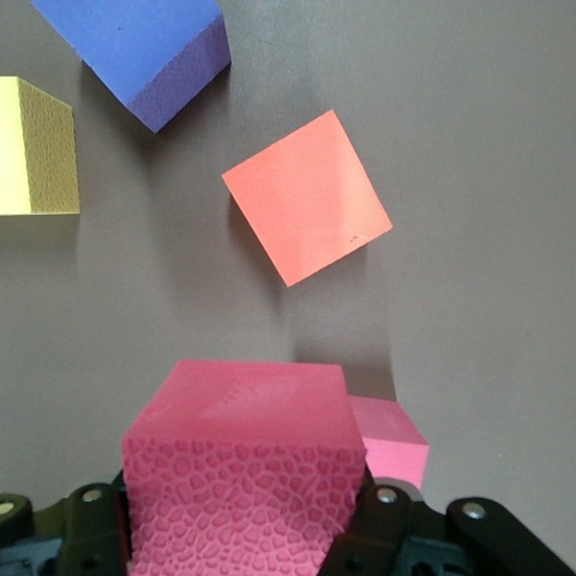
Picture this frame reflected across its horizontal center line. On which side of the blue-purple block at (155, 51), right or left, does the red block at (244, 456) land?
right

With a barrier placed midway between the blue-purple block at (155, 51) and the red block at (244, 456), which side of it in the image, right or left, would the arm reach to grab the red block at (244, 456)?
right

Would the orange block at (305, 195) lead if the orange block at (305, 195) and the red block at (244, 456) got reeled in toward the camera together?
no

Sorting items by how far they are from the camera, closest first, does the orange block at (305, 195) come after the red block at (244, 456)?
yes

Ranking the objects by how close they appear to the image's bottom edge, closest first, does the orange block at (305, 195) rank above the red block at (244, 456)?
no

